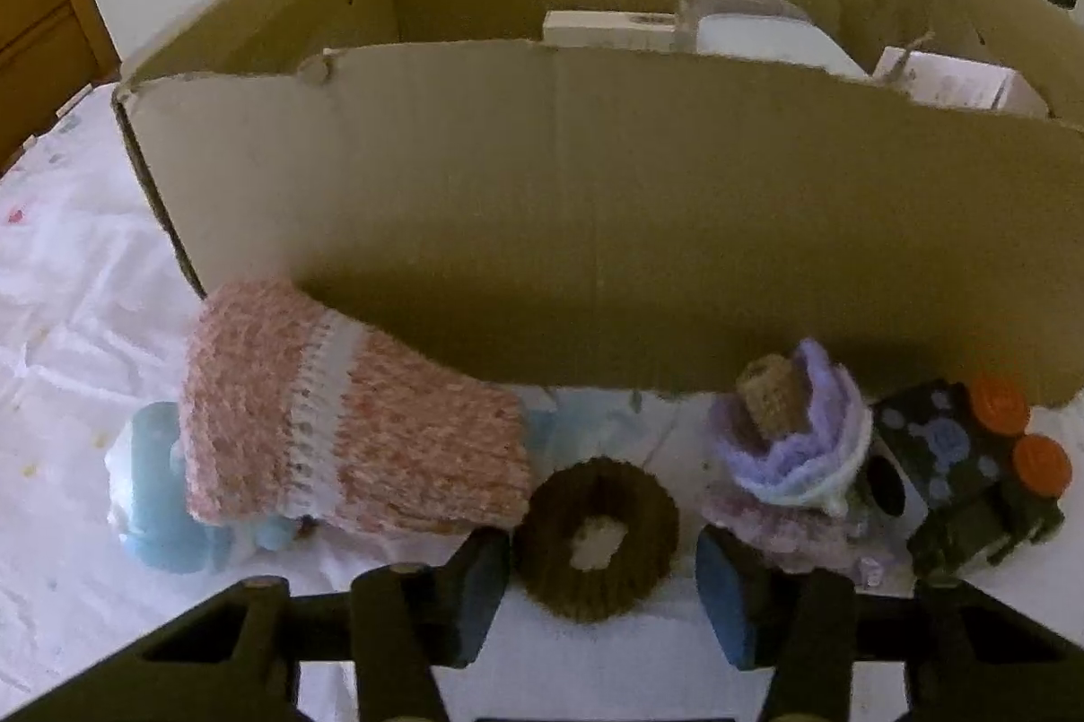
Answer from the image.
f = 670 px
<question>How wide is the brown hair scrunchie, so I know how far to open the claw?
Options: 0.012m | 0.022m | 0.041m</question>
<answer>0.041m</answer>
